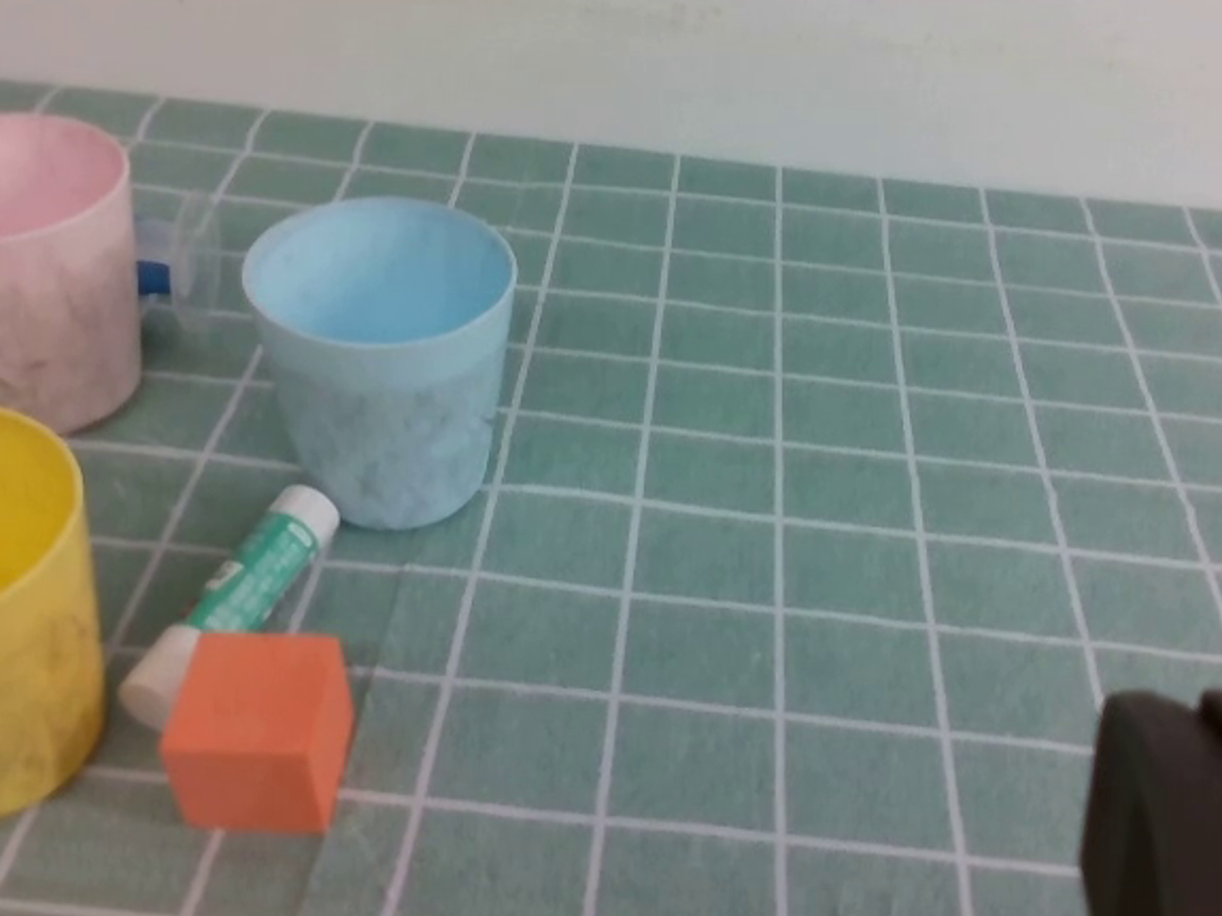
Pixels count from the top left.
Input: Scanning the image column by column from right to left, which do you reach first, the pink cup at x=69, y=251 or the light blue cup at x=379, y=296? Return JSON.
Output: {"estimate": "the light blue cup"}
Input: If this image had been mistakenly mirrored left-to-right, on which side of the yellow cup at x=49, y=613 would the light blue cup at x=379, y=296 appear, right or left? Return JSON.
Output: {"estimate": "left"}
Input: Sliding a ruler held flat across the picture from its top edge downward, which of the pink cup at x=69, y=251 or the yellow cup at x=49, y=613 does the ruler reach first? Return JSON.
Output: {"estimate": "the pink cup"}
